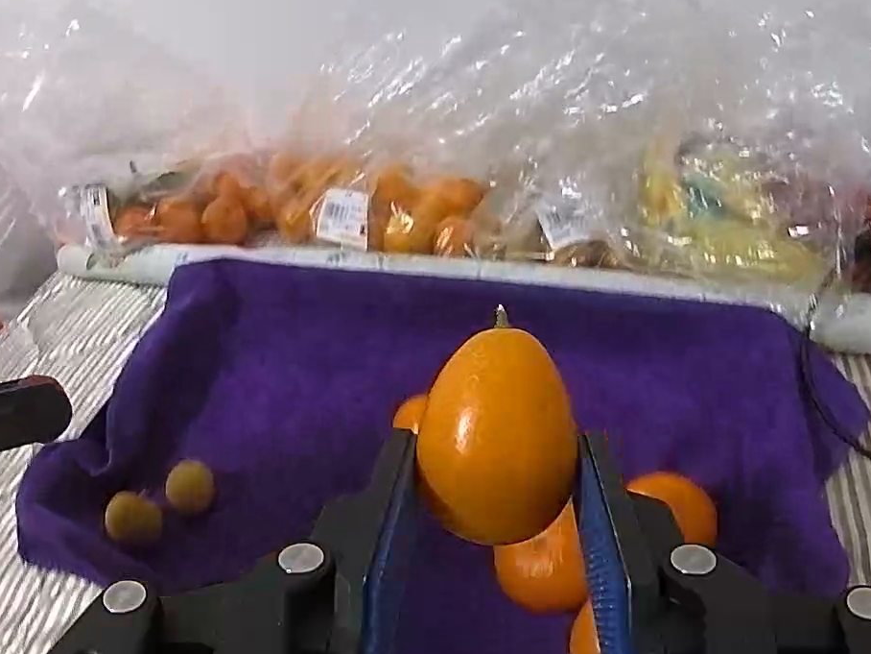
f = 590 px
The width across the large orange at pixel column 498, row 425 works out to 0.034m.
